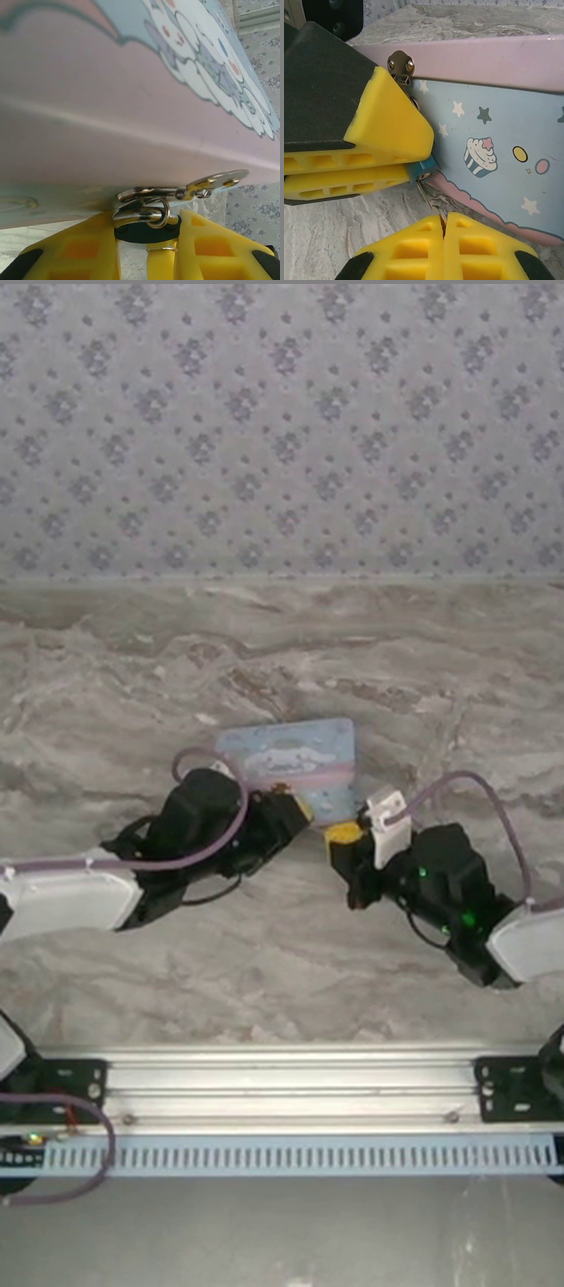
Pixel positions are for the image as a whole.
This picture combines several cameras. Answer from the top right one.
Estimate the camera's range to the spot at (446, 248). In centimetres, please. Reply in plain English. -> The scene depth at the spot at (446, 248) is 6.5cm.
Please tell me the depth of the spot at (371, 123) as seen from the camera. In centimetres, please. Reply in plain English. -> The spot at (371, 123) sits 8.1cm from the camera.
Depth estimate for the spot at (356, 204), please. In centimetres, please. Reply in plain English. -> From where the picture was taken, the spot at (356, 204) is about 21.7cm away.
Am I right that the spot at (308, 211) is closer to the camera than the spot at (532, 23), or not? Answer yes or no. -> yes
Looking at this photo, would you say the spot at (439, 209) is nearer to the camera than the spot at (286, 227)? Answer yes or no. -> yes
